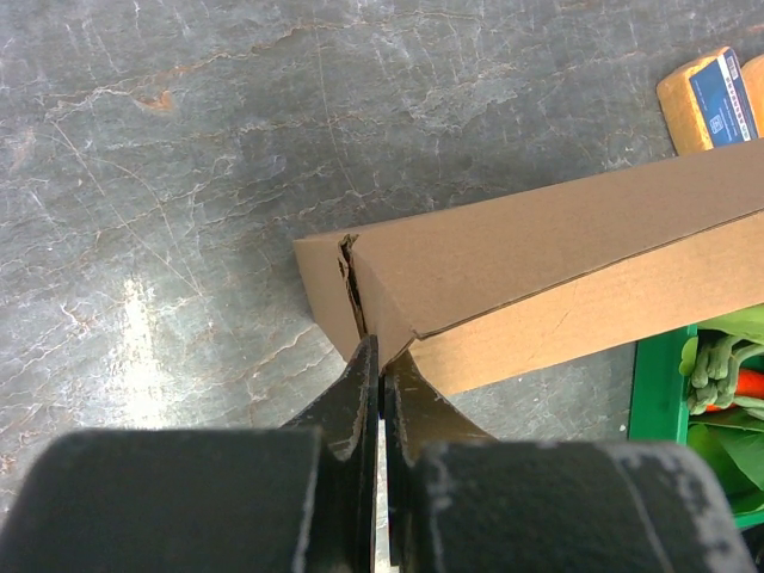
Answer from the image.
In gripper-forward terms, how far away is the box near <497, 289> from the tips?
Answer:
Approx. 0.008 metres
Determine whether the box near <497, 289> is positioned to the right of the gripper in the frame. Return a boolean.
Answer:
True
